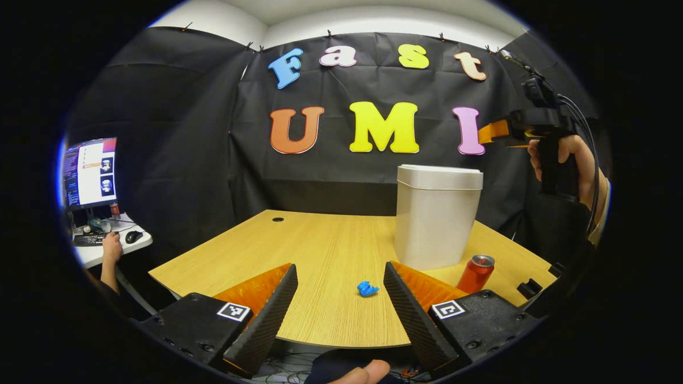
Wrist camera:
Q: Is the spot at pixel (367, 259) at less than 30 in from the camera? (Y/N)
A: Y
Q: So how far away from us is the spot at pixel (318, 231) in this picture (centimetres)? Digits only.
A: 61.4
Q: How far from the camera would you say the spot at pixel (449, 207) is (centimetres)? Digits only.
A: 33.1
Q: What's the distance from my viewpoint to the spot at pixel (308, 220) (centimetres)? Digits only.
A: 73.0
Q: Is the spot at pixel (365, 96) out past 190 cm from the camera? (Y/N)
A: N
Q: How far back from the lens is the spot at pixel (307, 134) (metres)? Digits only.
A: 0.898
